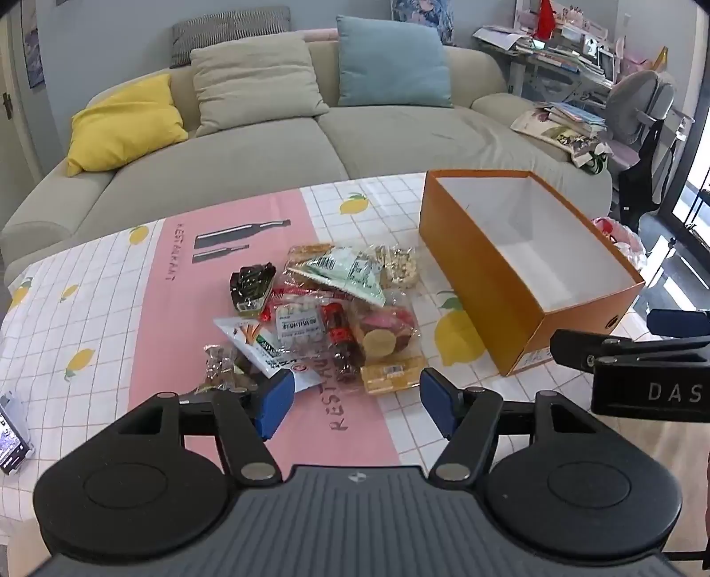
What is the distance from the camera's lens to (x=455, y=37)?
120.5 centimetres

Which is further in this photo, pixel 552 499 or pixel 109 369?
pixel 109 369

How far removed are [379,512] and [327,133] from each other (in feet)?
3.329

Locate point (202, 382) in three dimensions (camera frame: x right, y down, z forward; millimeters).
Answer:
(-179, 99, 346)

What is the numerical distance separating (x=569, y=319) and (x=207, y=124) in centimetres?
107.9

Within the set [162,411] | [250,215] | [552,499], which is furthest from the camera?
[250,215]

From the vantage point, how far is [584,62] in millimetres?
829

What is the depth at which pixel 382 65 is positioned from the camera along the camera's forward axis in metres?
1.011

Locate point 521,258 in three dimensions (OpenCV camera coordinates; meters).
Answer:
(0.277, -0.065, 0.505)

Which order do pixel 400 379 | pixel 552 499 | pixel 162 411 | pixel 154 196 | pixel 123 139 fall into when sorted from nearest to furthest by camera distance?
pixel 552 499
pixel 162 411
pixel 400 379
pixel 154 196
pixel 123 139

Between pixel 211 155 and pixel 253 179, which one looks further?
pixel 211 155

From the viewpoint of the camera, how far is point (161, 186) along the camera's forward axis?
686 mm

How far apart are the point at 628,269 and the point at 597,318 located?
0.102 meters

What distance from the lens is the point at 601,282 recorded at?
388mm

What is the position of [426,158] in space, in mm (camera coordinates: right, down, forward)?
(176, -348, 767)

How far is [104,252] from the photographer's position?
520mm

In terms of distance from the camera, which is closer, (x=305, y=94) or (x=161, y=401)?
(x=161, y=401)

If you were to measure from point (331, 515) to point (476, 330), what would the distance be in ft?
1.272

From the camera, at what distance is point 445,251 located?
45.9cm

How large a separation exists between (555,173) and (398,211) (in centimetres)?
65.6

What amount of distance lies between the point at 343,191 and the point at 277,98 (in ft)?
1.861

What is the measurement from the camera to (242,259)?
493mm

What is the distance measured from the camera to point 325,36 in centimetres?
104.9
